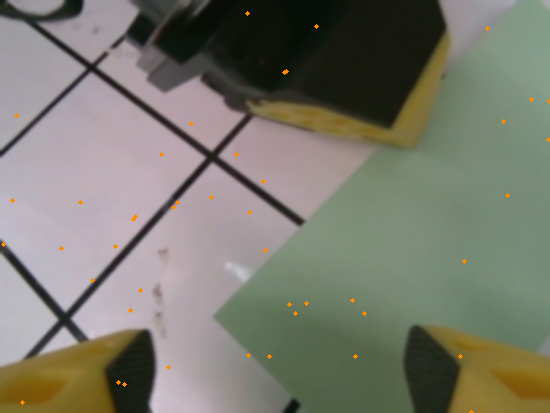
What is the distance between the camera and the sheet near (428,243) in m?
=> 0.161
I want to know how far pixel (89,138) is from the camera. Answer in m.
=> 0.204
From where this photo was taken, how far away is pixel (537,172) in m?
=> 0.165
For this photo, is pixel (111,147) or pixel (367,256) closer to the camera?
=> pixel (367,256)
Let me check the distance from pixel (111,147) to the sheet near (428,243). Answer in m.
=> 0.162
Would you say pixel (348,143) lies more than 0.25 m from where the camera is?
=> no
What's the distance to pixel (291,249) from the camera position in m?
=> 0.168
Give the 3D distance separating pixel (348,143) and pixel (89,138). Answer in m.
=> 0.136
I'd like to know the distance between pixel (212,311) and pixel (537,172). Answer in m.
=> 0.152
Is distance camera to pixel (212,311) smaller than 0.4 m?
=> yes
